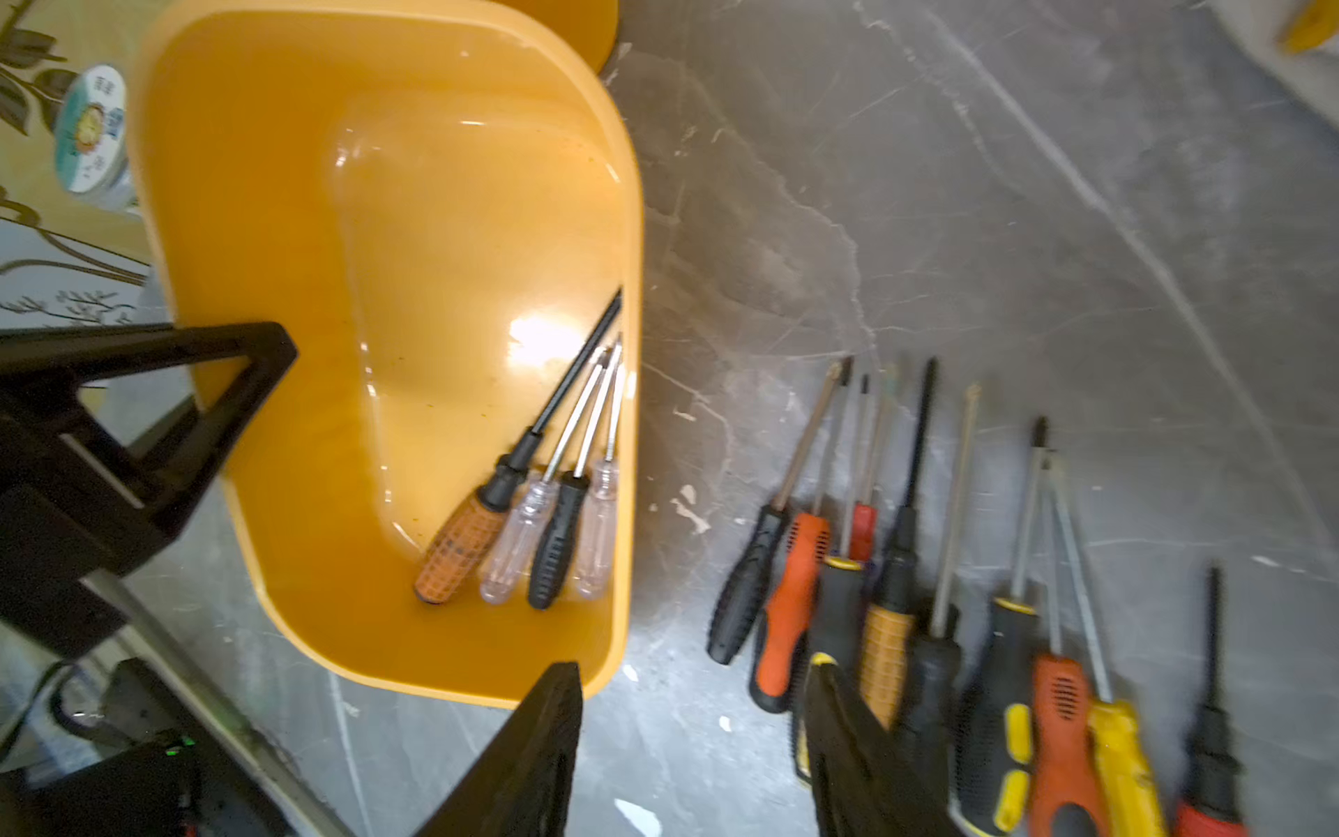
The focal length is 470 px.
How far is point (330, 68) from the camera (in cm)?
17.2
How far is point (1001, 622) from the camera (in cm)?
19.1
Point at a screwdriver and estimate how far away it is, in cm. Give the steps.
Position in the image: (750, 577)
Opposite edges: (715, 660), (842, 360)
Apparent span = √((842 - 715)² + (660 - 360)²) = 326 px
Actual span ≈ 14.7 cm
Depth = focal length · actual span / apparent span = 470 · 14.7 / 326 = 21.2 cm
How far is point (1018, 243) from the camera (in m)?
0.211
